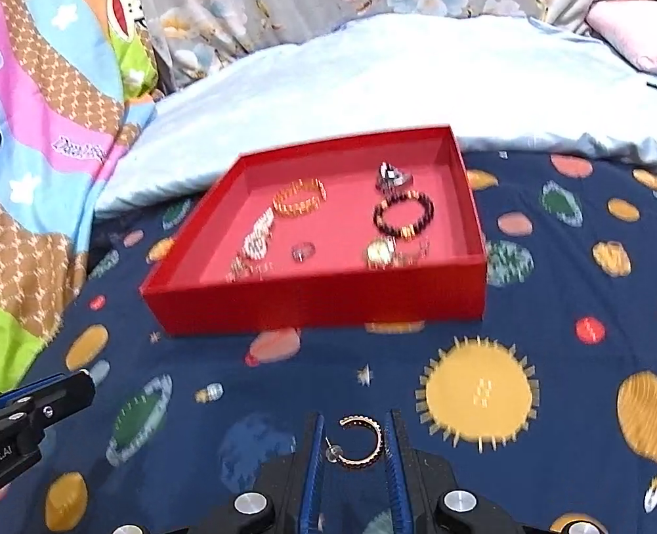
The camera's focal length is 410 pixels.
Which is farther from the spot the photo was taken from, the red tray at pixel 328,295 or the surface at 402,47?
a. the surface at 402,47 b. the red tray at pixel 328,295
a
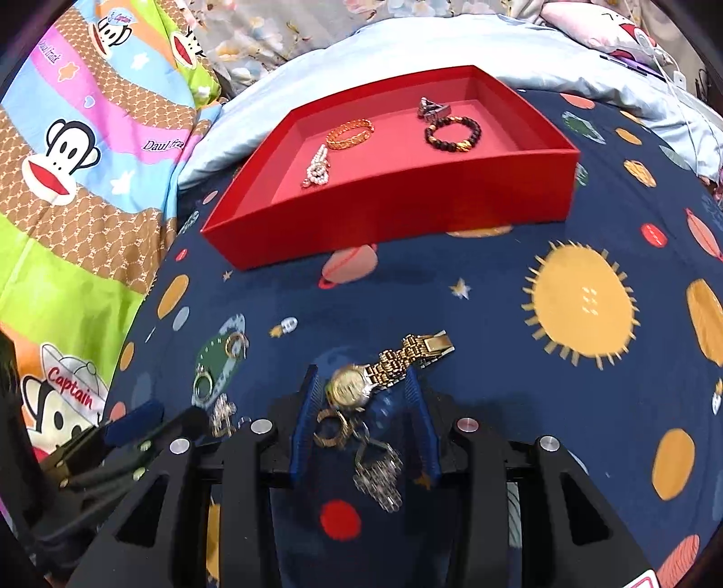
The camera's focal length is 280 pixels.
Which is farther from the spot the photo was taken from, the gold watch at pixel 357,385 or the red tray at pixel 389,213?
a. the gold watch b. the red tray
b
